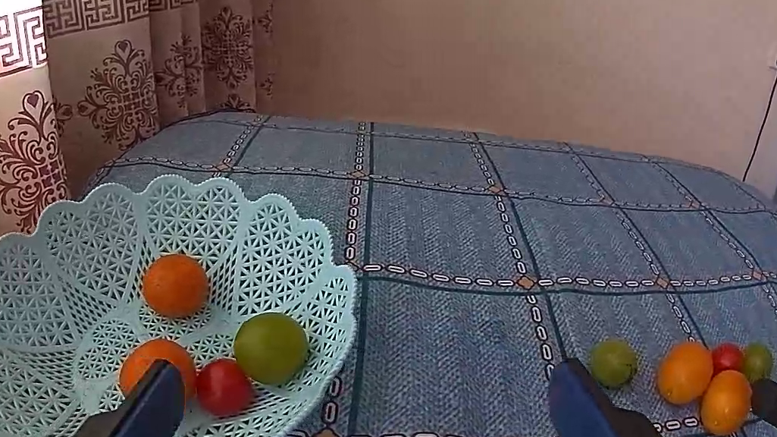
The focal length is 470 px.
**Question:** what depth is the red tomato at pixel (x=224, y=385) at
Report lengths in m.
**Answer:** 0.202 meters

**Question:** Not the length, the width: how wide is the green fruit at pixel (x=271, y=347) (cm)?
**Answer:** 3.4 centimeters

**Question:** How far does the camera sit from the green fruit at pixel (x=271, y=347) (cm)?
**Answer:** 20.1 centimeters

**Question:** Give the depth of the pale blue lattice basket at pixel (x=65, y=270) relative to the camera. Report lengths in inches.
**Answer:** 9.8 inches

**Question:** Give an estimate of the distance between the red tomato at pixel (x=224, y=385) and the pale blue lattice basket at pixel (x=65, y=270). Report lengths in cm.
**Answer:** 13.9 centimeters

